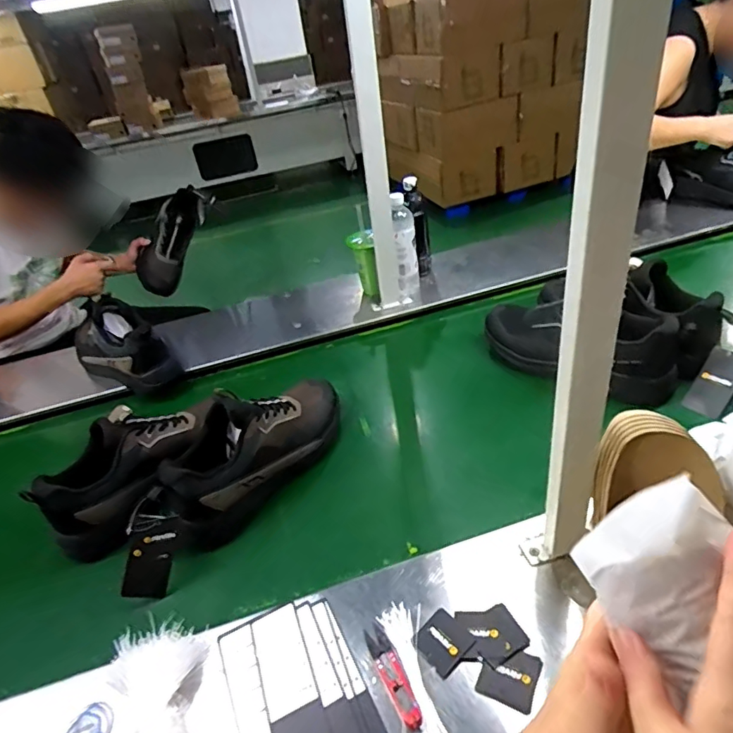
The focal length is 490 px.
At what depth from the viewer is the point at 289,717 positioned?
473 millimetres

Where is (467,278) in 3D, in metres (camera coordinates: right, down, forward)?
(0.232, -0.202, 1.131)

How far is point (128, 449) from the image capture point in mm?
694

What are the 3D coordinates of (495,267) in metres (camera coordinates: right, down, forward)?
(0.294, -0.226, 1.119)

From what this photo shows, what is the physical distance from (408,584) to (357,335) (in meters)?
0.573

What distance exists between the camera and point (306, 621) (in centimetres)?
54.1

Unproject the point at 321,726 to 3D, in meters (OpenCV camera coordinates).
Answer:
(-0.041, 0.334, 0.460)

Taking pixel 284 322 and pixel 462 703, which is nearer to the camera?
pixel 462 703

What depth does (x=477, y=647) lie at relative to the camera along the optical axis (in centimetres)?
49.8

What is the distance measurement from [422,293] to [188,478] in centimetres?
67.3

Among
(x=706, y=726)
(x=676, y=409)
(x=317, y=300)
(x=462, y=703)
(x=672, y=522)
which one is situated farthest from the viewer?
(x=317, y=300)

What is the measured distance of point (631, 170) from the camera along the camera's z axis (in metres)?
0.332

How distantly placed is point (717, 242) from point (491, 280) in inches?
22.46

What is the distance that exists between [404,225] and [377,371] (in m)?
0.317

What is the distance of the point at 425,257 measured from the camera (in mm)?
1153

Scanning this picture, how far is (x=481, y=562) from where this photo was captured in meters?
0.575

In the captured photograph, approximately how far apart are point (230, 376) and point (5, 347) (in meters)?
0.699

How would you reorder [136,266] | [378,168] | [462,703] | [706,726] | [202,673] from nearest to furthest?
[706,726] < [462,703] < [202,673] < [378,168] < [136,266]

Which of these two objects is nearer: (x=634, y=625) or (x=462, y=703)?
(x=634, y=625)

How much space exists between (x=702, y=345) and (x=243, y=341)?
39.21 inches

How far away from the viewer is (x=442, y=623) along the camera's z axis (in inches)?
20.57

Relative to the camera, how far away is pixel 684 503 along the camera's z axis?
0.824ft

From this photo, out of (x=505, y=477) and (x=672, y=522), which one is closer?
(x=672, y=522)
